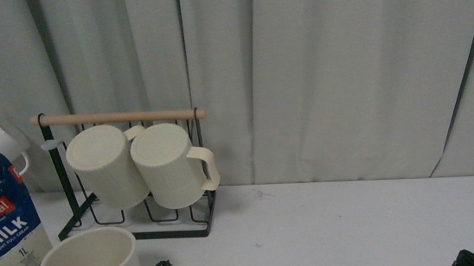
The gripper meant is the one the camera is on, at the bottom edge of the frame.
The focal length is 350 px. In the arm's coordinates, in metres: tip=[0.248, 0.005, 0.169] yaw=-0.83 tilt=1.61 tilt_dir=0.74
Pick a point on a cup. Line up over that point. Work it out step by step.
Cup: at (169, 163)
Going straight down, the gripper lands: below the picture
Gap right in the picture ≈ -0.135 m
Gap up in the picture ≈ 0.303 m
Picture right, in the arm's axes = (cos(yaw), sin(yaw)) = (cos(-0.83), sin(-0.83)) = (0.675, -0.738)
Picture up, in the arm's axes = (-sin(yaw), cos(yaw)) = (0.738, 0.675)
Move = gap right × picture right + gap up × picture up = -0.135 × (0.675, -0.738) + 0.303 × (0.738, 0.675) = (0.132, 0.304) m
Target = tip + move = (0.248, 0.005) + (0.132, 0.304) = (0.380, 0.309) m
Length of the move = √(0.132² + 0.304²) = 0.331 m
Already lined up (within 0.02 m)? 0.331 ≥ 0.02, so no
